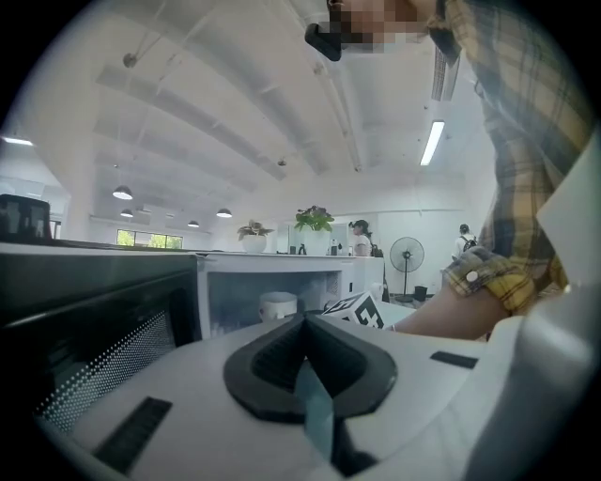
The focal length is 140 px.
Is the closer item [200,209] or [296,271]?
[296,271]

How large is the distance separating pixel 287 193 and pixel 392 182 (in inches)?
123.64

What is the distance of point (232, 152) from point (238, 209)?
256.7 centimetres

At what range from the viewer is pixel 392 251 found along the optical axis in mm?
3000

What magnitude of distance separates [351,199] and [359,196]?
8.44 inches

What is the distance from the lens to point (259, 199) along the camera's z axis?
196.54 inches

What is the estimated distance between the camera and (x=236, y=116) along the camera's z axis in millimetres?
2160

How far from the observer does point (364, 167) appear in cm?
341.4

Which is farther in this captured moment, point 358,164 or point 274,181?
point 274,181

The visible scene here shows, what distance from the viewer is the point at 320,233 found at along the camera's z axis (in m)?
0.39

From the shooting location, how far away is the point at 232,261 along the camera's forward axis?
0.22m

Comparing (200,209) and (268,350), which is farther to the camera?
(200,209)

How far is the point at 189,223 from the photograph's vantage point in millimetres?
4952

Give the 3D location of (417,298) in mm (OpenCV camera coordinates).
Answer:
(2677, 1324, 2611)

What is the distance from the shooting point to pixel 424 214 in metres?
2.80

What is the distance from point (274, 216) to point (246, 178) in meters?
1.64

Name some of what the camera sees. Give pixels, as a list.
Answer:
- cup (279, 305)

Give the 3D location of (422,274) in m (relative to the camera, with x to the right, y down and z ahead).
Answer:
(2.885, 0.807, 2.749)
